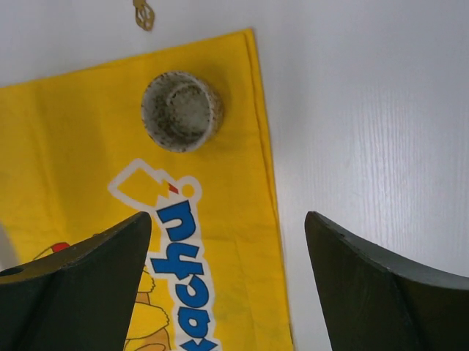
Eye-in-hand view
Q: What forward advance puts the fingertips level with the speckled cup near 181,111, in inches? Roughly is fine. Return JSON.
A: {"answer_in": 6}
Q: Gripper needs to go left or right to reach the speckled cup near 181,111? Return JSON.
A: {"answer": "left"}
